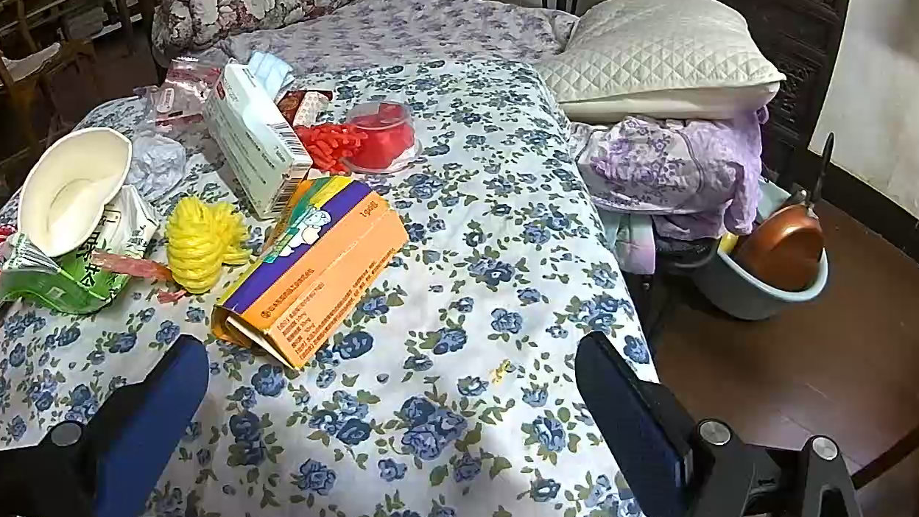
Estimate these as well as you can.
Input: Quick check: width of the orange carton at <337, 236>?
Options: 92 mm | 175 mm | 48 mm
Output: 48 mm
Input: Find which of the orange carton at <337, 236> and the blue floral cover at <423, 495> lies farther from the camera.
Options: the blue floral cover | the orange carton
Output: the orange carton
